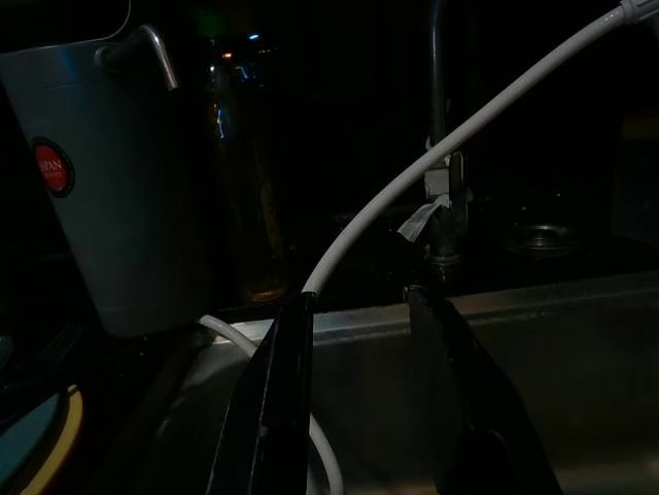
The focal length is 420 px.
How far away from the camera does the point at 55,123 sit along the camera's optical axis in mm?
301

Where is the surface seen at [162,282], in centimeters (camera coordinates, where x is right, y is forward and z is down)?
(-14.1, 35.2, 3.4)

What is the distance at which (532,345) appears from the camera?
0.38 metres

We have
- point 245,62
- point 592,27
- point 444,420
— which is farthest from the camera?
point 245,62

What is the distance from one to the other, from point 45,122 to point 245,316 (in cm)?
22.5

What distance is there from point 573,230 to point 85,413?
1.470 ft

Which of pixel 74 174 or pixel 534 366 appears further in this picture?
pixel 534 366

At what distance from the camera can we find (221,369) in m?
0.36

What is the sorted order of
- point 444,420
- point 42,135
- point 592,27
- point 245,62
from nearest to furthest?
point 444,420 → point 592,27 → point 42,135 → point 245,62

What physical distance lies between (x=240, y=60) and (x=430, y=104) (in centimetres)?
17.3

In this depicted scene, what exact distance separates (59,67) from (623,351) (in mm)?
512

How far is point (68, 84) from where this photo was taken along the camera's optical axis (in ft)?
0.96

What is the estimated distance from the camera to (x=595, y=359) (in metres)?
0.38

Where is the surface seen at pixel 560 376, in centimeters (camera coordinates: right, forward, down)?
(21.5, 38.1, 12.5)

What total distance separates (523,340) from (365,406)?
0.16 metres

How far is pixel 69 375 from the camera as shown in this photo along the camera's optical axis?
0.879 feet

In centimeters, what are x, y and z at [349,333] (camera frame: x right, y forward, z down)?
(1.9, 38.0, 8.3)

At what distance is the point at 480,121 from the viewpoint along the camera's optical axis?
28.4 cm

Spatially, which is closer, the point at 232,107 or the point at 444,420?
the point at 444,420

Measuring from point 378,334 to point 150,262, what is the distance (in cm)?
20.7

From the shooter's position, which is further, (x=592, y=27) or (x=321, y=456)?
(x=321, y=456)

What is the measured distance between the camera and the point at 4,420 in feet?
0.79

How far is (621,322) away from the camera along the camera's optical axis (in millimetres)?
368
